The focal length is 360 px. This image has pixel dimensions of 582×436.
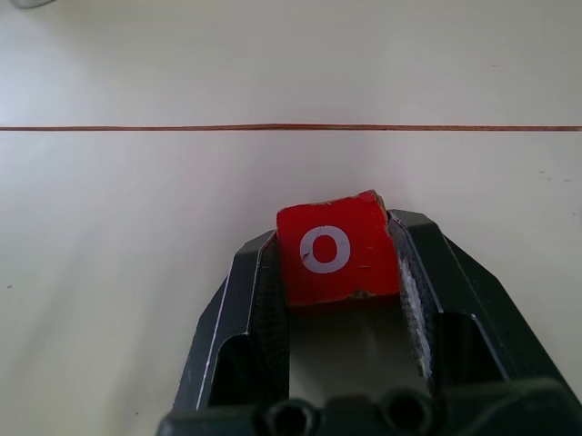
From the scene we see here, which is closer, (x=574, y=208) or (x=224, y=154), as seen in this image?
(x=574, y=208)

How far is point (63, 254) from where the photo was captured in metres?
0.123

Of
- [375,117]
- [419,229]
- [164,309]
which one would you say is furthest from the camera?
[375,117]

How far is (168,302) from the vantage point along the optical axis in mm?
107

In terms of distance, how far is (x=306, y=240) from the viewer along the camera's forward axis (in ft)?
0.325

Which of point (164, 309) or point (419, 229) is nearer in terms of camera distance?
point (419, 229)

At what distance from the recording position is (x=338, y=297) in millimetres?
91

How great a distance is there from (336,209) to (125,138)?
0.344 ft

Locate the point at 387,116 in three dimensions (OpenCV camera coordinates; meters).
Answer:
(0.040, -0.039, 0.139)

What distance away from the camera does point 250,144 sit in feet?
0.463

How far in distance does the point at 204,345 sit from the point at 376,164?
0.291 ft

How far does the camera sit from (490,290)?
0.212 ft

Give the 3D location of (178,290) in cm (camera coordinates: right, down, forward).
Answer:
(-3.3, 2.2, 10.9)

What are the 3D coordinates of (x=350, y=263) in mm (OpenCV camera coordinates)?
(17, 12, 94)

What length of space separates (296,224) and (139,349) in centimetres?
5.6

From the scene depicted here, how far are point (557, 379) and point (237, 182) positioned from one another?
10.4 cm

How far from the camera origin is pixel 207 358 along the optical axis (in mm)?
62

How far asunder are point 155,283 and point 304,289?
0.049 m

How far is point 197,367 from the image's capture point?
0.204 ft

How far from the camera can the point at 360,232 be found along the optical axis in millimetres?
96

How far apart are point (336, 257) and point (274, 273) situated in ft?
0.059

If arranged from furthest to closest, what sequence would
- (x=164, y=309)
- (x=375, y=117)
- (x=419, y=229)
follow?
(x=375, y=117) > (x=164, y=309) > (x=419, y=229)

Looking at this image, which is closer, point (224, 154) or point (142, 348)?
point (142, 348)
